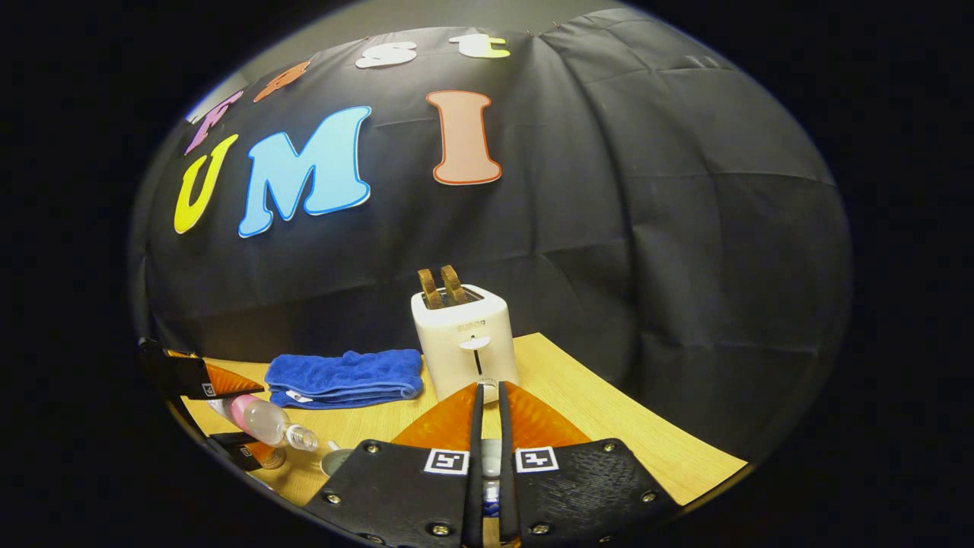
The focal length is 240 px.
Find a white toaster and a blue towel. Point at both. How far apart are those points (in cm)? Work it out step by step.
White toaster: at (461, 329), depth ≈ 28.5 cm
Blue towel: at (356, 379), depth ≈ 35.5 cm
Gap across the image ≈ 24.0 cm
Depth gap = 35.5 - 28.5 = 7.0 cm
Total distance = sqrt(gap across the image^2 + depth gap^2) = sqrt(24.0^2 + 7.0^2) = 25.0 cm
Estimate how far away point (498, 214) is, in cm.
54.8
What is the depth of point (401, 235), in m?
0.477
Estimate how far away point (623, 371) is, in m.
0.493
